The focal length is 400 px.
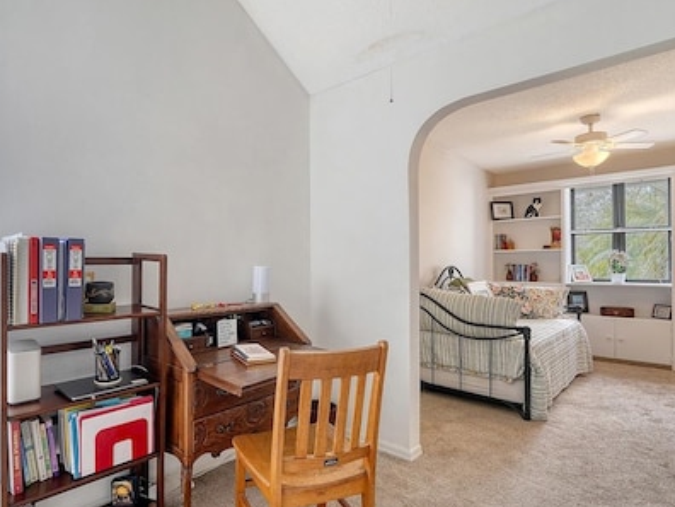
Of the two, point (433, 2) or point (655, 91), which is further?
point (655, 91)

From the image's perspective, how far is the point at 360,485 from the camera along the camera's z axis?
4.96 feet

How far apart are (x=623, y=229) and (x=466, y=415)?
12.2 ft

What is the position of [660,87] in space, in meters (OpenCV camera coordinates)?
(2.42, -1.26, 3.60)

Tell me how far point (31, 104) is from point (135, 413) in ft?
4.61

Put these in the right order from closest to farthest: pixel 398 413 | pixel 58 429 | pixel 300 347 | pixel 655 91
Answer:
pixel 58 429 → pixel 300 347 → pixel 398 413 → pixel 655 91

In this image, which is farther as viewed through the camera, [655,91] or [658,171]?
[658,171]

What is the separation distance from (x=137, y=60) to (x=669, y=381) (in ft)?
18.2

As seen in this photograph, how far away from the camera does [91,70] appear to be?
1.76 meters

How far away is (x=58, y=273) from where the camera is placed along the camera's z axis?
4.42 ft

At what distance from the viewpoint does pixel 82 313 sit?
4.74 ft

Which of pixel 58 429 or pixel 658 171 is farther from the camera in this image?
pixel 658 171

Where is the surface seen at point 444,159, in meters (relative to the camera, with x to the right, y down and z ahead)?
(1.24, -1.15, 5.31)

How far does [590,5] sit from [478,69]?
0.50 m

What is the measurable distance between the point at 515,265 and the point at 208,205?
5167 mm

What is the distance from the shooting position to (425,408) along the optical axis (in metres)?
3.52

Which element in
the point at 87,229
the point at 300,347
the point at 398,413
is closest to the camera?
the point at 87,229

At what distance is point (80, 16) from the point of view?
5.67ft

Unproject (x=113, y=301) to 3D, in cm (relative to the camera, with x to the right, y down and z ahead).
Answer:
(-98, 21, 160)

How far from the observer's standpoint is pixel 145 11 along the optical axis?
1992 millimetres

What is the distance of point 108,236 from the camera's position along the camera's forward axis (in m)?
1.80

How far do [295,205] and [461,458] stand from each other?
196 centimetres

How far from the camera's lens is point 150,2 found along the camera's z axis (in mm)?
2014
